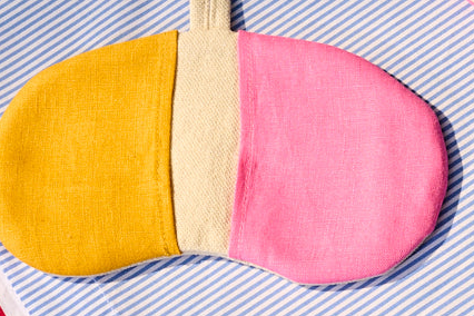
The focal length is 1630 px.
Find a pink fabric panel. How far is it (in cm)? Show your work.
Position in the image: (332, 164)
Edges: (292, 43), (365, 277)
Size in pixels = sqrt((365 - 292)**2 + (277 - 43)**2) = 245 px
Physical size ~ 10.3 cm
Distance from the camera = focal length * physical size / size in pixels = 1630 * 10.3 / 245 = 68.5 cm
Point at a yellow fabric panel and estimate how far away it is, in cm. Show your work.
Position in the image: (88, 161)
Edges: (47, 272), (134, 41)
Size in pixels = sqrt((134 - 47)**2 + (272 - 41)**2) = 247 px
Physical size ~ 10.6 cm
Distance from the camera = focal length * physical size / size in pixels = 1630 * 10.6 / 247 = 70.0 cm
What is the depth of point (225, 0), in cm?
71.4
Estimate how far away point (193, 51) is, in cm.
70.4
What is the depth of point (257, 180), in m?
0.686
